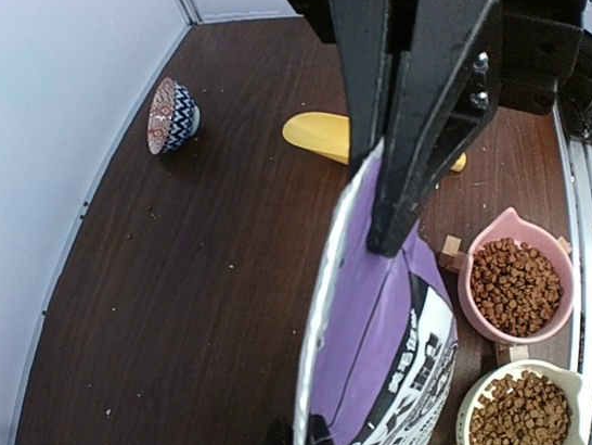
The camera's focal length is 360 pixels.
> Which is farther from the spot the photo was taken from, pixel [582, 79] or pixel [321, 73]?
pixel [321, 73]
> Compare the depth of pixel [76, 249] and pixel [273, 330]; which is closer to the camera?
pixel [273, 330]
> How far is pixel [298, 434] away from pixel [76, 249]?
21.8 inches
